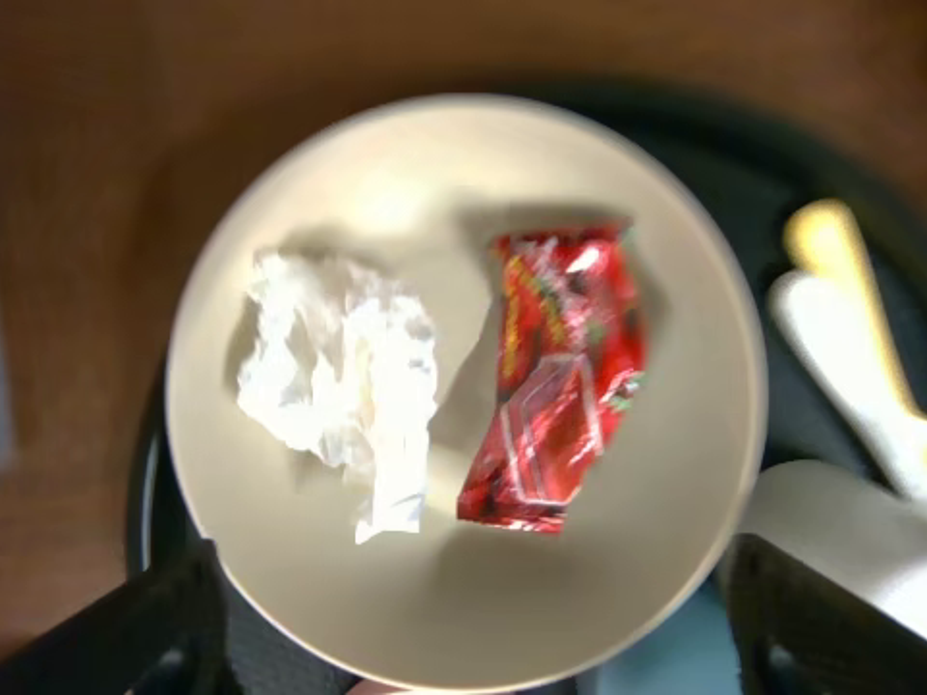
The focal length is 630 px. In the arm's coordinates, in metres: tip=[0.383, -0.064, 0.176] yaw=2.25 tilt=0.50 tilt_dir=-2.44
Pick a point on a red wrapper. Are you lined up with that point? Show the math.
Red wrapper: pixel (570, 360)
Where the gripper would land: (486, 453)
Offset right in the image: about 0.032 m
Offset up in the image: about 0.036 m
Image right, in the arm's axes = (cos(yaw), sin(yaw)) = (cos(2.25), sin(2.25)) = (-0.628, 0.778)
Image up, in the arm's axes = (-sin(yaw), cos(yaw)) = (-0.778, -0.628)
Move = offset right * image right + offset up * image up = 0.032 * (-0.628, 0.778) + 0.036 * (-0.778, -0.628) = (-0.048, 0.002) m
New position = tip + move = (0.383, -0.064) + (-0.048, 0.002) = (0.335, -0.062) m
Distance to move = sqrt((-0.048)^2 + 0.002^2) = 0.048 m
Lined up (within 0.02 m)? 0.048 >= 0.02, so no
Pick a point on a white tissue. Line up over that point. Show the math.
White tissue: pixel (338, 367)
Where the gripper would land: (486, 453)
Offset right in the image: about -0.055 m
Offset up in the image: about 0.033 m
Image right, in the arm's axes = (cos(yaw), sin(yaw)) = (cos(2.25), sin(2.25)) = (-0.628, 0.778)
Image up, in the arm's axes = (-sin(yaw), cos(yaw)) = (-0.778, -0.628)
Move = offset right * image right + offset up * image up = -0.055 * (-0.628, 0.778) + 0.033 * (-0.778, -0.628) = (0.009, -0.064) m
New position = tip + move = (0.383, -0.064) + (0.009, -0.064) = (0.392, -0.128) m
Distance to move = sqrt(0.009^2 + (-0.064)^2) = 0.065 m
Lined up before moving (within 0.02 m)? 0.065 >= 0.02, so no
